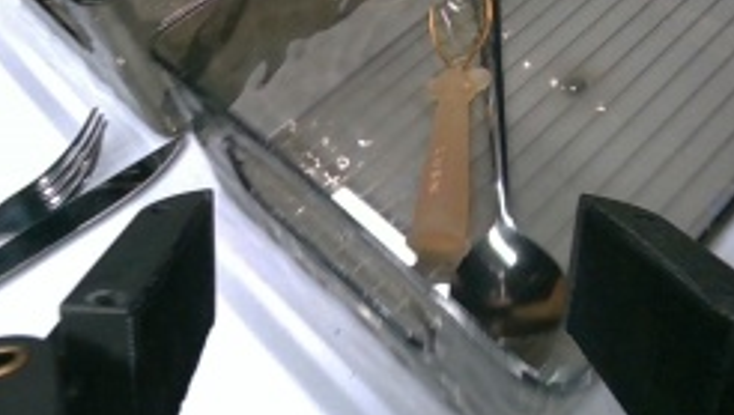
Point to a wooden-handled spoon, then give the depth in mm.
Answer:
(452,168), 245 mm

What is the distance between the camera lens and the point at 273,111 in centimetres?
27.0

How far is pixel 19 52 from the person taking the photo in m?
0.308

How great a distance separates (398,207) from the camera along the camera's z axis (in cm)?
24.2

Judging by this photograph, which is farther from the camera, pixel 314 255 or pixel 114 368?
pixel 314 255

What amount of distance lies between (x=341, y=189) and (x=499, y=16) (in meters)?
0.111

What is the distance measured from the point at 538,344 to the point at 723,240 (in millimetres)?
75

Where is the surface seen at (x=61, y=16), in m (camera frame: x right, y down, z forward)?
(-0.133, -0.083, 0.271)

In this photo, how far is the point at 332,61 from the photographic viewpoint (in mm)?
281

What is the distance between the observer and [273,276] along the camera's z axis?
0.756 feet

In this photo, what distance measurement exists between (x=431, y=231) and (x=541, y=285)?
1.70 inches

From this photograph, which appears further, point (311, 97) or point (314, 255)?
point (311, 97)

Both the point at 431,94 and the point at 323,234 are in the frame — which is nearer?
the point at 323,234

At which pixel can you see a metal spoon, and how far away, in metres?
[508,264], 0.213 metres

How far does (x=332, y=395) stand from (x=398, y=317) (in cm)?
4.6

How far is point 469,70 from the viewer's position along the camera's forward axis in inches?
10.70

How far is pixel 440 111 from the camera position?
0.261 m

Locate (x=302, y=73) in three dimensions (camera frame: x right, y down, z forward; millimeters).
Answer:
(-28, -58, 278)

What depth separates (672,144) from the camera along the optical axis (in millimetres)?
246
